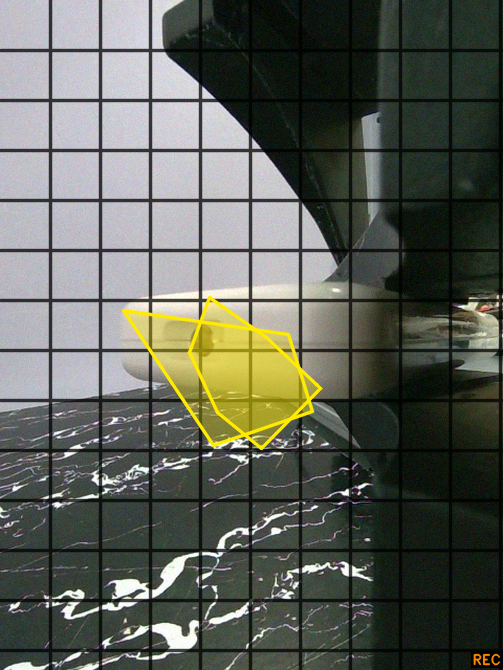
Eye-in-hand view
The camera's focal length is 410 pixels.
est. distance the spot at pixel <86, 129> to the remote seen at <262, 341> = 26 inches
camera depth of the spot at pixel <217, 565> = 10 inches
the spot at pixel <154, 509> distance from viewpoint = 12 inches
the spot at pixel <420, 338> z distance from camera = 3 inches
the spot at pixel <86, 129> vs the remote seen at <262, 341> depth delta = 21 inches
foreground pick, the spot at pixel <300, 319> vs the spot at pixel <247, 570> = the spot at pixel <300, 319>
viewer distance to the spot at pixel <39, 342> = 24 inches
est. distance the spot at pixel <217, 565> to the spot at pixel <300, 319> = 9 inches
